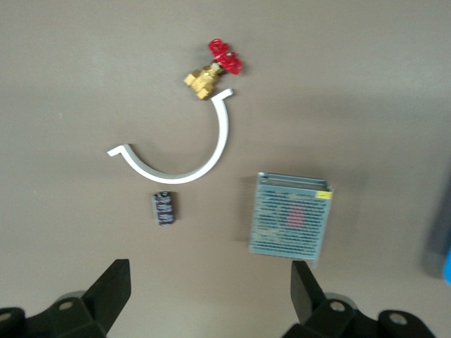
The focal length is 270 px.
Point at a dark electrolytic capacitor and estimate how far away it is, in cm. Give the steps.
Position in the image: (163, 207)
Edges: (161, 191), (166, 225)
Size in the image = √((166 − 161)² + (225 − 191)²) = 34 px
Physical size ≈ 5.2 cm
Depth = focal length × physical size / size in the image = 270 × 5.2 / 34 = 41.3 cm
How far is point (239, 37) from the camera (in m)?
0.36
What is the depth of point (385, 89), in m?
0.36
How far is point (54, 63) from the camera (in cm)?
38.7
